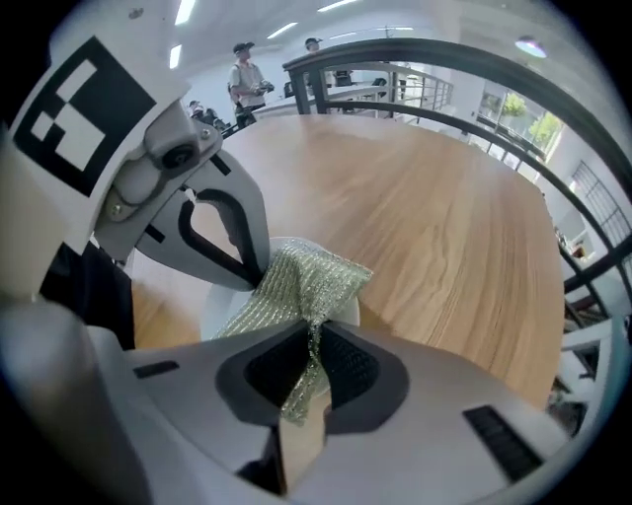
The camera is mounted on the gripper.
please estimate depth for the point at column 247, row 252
4.8 inches.
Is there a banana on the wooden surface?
No, there is no banana there.
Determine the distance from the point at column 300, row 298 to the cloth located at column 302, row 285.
0.4 inches.
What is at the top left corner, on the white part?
A black-and-white square marker
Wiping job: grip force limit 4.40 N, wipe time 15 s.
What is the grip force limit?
The grip force limit is 4.40 N.
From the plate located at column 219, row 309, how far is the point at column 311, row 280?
4.0 inches.
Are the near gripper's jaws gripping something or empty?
Gripping something
